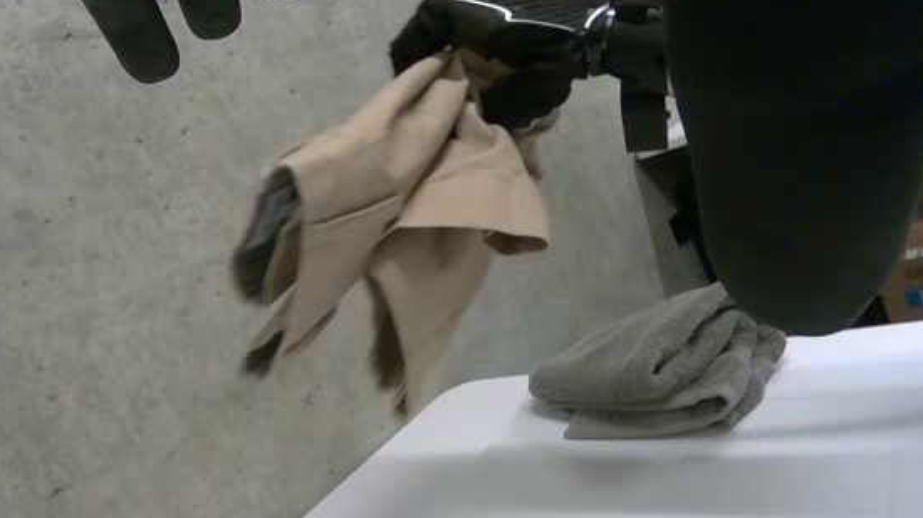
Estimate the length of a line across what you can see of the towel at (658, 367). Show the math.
Real span ≈ 10.9 cm
Edges: (636, 315), (686, 432)
Apparent span = √((686 - 636)² + (432 - 315)²) = 127 px
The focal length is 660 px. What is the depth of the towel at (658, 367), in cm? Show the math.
Depth = focal length · real span / apparent span = 660 · 10.9 / 127 = 56.6 cm
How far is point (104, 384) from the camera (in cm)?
60.6
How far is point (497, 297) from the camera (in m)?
1.10
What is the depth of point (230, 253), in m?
0.74
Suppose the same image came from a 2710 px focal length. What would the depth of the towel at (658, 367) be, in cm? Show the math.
Depth = focal length · real span / apparent span = 2710 · 10.9 / 127 = 232.6 cm
